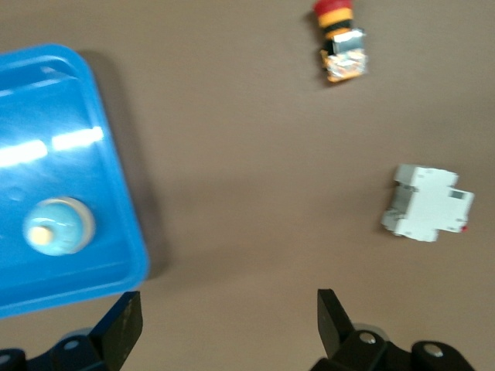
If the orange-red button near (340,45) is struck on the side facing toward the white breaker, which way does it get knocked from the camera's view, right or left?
left

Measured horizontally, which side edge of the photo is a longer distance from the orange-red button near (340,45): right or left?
left

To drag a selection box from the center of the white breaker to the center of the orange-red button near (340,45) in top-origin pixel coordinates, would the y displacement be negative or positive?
negative

